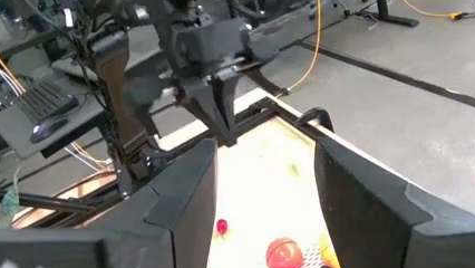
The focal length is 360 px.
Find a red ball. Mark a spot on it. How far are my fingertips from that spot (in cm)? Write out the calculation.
Where the fingertips would meet: at (272, 153), depth ≈ 10.9 cm
Red ball: at (286, 258), depth ≈ 52.1 cm
Forward = object depth - fingertip depth = 52.1 - 10.9 = 41.2 cm
Right of the fingertips ≈ 6.0 cm
Down from the fingertips ≈ 22.2 cm
Straight-line distance = sqrt(forward^2 + right^2 + down^2) = sqrt(41.2^2 + 6.0^2 + 22.2^2) = 47.2 cm
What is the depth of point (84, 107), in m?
1.259
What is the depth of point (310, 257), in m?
0.551
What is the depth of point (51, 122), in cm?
117.6
